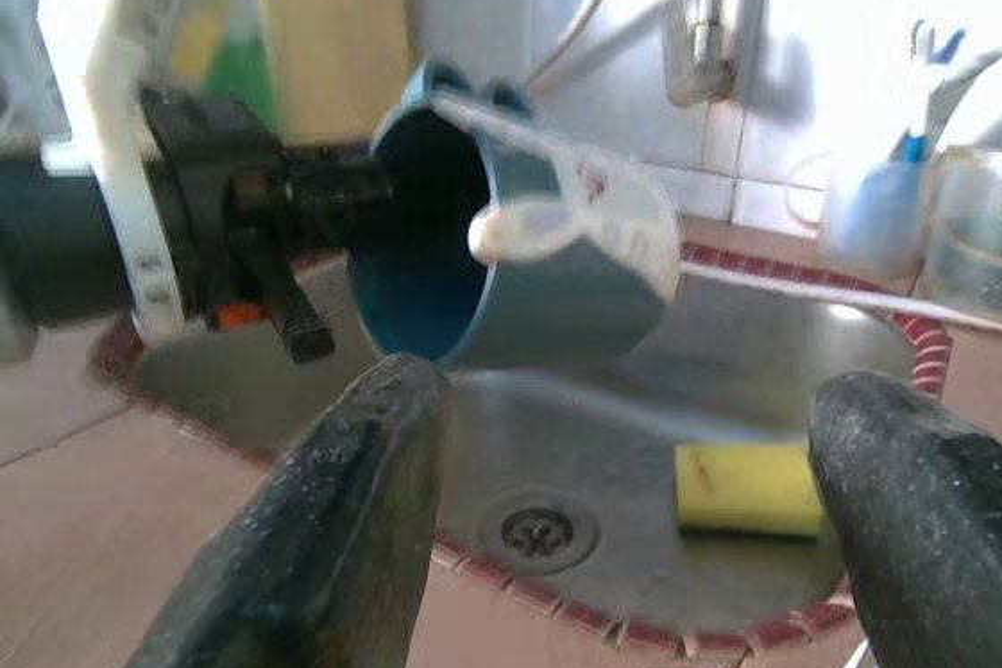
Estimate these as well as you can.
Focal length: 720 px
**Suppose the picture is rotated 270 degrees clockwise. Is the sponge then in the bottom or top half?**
top

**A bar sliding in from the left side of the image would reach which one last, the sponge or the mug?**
the sponge

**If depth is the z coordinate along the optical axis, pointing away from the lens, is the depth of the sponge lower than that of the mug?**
no

